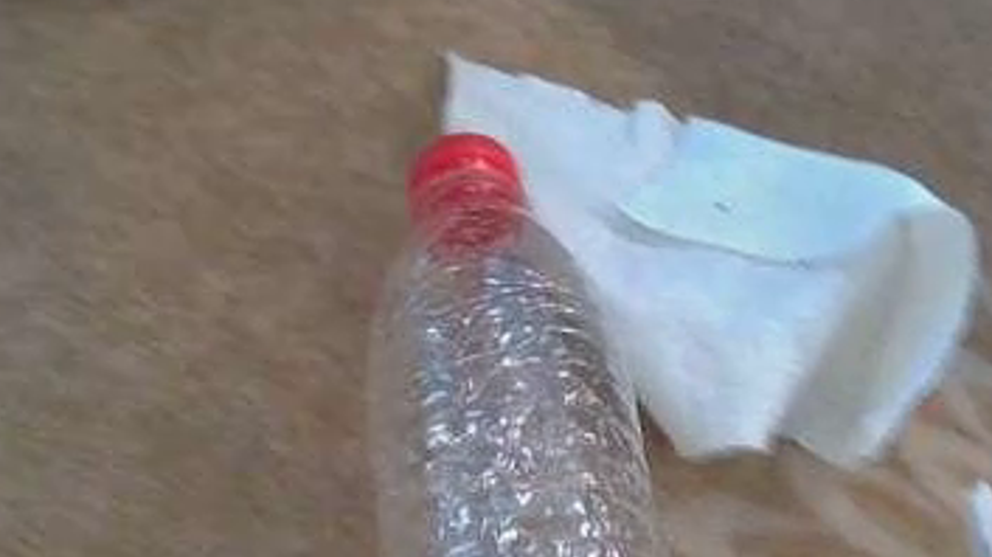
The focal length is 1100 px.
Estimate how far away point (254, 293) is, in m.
0.305
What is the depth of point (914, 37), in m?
0.550
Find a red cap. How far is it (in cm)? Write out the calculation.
Position in the image: (453, 156)
Edge pixels: (408, 179), (517, 164)
Span in the image = sqrt((517 - 408)**2 + (179 - 164)**2) = 110 px
Physical span ~ 3.0 cm
Distance from the camera = focal length * physical span / span in the image = 1100 * 3.0 / 110 = 30.0 cm
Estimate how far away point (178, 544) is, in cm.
24.6
